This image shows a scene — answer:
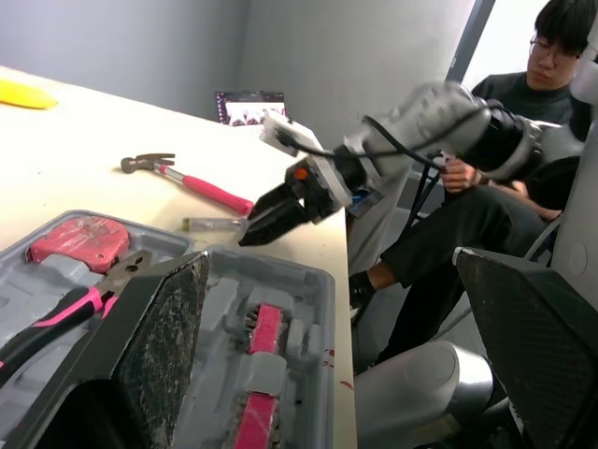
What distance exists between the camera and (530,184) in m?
0.350

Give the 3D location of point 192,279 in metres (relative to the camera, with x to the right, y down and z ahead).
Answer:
(-0.027, 0.013, 0.089)

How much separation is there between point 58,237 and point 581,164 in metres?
0.377

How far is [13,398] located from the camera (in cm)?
17.8

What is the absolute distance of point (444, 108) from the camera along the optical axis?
12.51 inches

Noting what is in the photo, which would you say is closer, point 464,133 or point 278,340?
point 278,340

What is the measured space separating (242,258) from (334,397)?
0.443ft

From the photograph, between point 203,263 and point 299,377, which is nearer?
point 203,263

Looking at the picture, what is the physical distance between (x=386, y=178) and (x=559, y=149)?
0.152m

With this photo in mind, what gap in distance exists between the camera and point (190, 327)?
0.280ft

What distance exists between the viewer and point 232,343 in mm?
244

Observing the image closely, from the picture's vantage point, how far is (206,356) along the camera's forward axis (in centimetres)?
23.1

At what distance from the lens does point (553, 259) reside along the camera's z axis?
24.3cm

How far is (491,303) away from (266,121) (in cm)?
27.2

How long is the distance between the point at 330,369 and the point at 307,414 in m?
0.032

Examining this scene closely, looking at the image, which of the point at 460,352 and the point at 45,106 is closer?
the point at 460,352

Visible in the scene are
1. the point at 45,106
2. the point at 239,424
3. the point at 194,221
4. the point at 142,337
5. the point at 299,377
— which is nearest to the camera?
the point at 142,337

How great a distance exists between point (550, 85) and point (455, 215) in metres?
0.414

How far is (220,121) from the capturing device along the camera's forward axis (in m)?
0.952

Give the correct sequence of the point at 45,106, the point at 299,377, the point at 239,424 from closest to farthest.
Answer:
the point at 239,424 < the point at 299,377 < the point at 45,106

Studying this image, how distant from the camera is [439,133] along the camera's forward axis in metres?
0.324

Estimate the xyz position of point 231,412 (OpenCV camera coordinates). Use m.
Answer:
(-0.039, 0.102, 0.201)

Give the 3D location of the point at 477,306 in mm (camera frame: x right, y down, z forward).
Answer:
(46, 21, 96)
